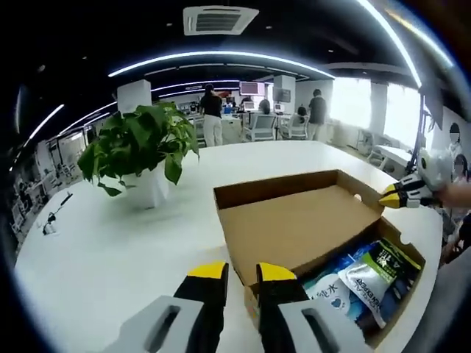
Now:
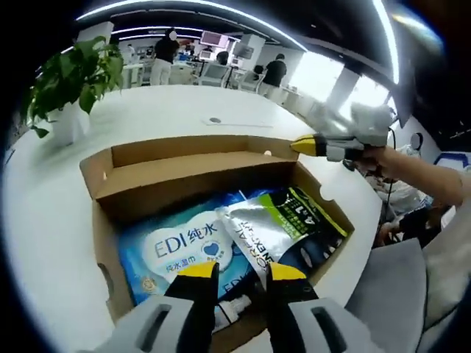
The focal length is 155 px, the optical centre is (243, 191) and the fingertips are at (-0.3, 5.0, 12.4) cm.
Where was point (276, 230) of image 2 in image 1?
[377, 279]
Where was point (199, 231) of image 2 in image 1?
[325, 291]
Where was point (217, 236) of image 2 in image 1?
[338, 292]
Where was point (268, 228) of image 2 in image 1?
[372, 279]
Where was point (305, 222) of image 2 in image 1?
[394, 267]
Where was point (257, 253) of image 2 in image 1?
[368, 298]
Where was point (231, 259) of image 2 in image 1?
[350, 306]
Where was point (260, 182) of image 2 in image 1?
[359, 241]
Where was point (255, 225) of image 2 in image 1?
[364, 279]
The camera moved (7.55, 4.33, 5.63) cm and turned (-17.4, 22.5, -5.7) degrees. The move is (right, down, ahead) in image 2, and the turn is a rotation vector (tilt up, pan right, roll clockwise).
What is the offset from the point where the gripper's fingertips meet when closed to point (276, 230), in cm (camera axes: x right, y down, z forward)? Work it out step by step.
Same point in image 1: (377, 279)
Lens distortion: too large to triangulate
Depth by eye ≈ 17.2 cm
Right of the camera ≈ 3.8 cm
Down from the camera ≈ 4.5 cm
From the fingertips = (right, down, depth) − fingertips = (3.8, 4.5, 17.2) − (-0.3, 5.0, 12.4) = (4.1, -0.5, 4.8) cm
Would closing now pinch that exact spot? no
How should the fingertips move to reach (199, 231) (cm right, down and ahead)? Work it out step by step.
Same point in image 1: (325, 291)
Lens distortion: too large to triangulate
Depth by eye ≈ 16.5 cm
Right of the camera ≈ -4.9 cm
Down from the camera ≈ 4.5 cm
From the fingertips = (right, down, depth) − fingertips = (-4.9, 4.5, 16.5) − (-0.3, 5.0, 12.4) = (-4.6, -0.5, 4.1) cm
Would closing now pinch that exact spot? no
